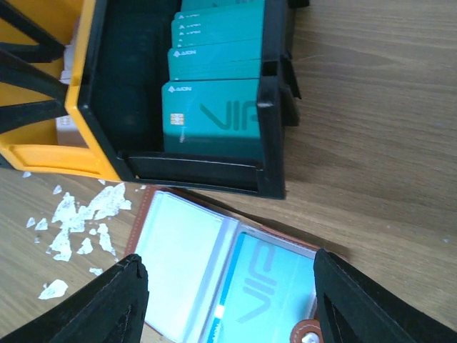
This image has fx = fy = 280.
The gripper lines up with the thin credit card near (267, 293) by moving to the right.
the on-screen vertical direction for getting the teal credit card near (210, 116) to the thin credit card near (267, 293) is down
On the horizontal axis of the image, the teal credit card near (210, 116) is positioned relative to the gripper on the left.
